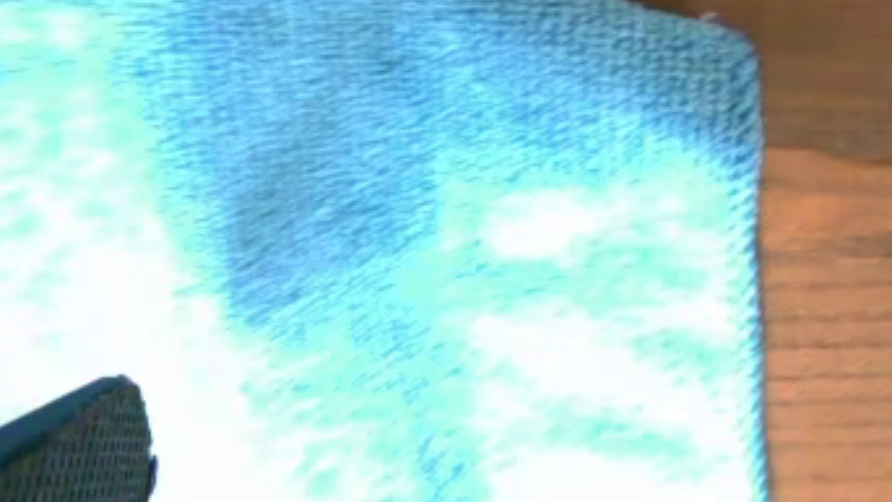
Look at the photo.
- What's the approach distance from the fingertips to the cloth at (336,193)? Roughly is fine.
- 36 mm.
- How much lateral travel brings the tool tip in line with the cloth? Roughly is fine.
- 31 mm left.
